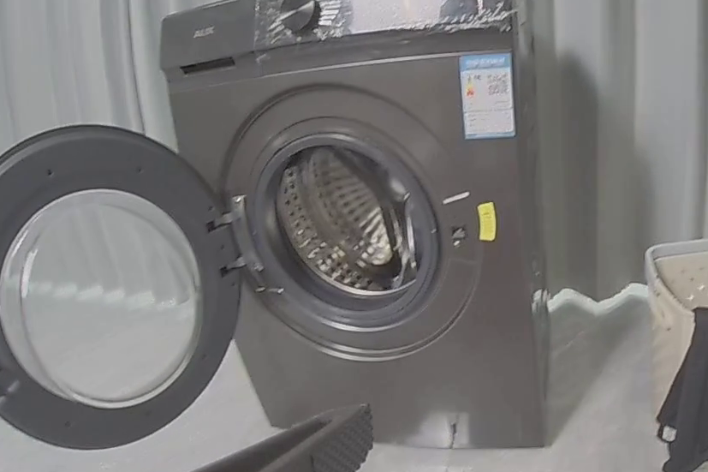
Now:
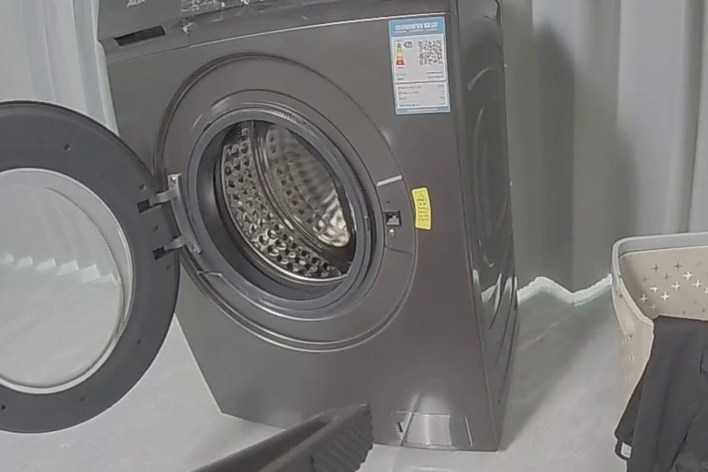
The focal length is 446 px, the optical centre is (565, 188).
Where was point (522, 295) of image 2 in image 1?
[552, 305]
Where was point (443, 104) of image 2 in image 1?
[508, 130]
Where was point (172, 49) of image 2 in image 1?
[242, 78]
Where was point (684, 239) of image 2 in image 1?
[706, 244]
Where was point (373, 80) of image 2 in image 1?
[444, 109]
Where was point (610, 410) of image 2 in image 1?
[645, 404]
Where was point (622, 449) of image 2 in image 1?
[665, 432]
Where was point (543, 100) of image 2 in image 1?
[566, 122]
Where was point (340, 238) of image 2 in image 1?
[379, 256]
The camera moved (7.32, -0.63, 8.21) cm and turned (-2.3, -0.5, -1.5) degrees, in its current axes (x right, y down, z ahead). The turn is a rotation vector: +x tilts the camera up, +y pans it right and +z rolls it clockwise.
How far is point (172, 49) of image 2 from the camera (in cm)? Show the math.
In image 1: (242, 78)
Lens distortion: too large to triangulate
Estimated depth ~ 47.9 cm
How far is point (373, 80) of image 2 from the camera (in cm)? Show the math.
In image 1: (444, 109)
Lens distortion: too large to triangulate
Estimated depth ~ 49.7 cm
